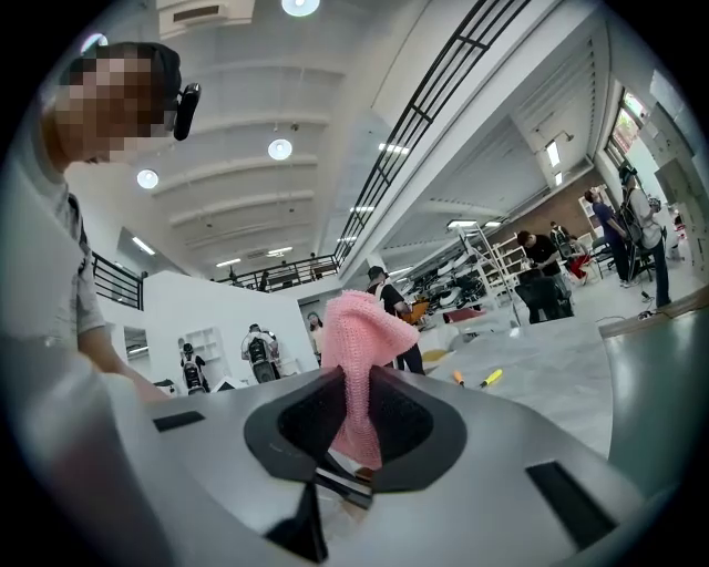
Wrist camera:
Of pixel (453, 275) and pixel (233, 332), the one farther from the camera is pixel (233, 332).
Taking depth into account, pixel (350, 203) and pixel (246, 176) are 14 ft apart.
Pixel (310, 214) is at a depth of 23 ft.
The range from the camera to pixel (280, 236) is 24 ft.
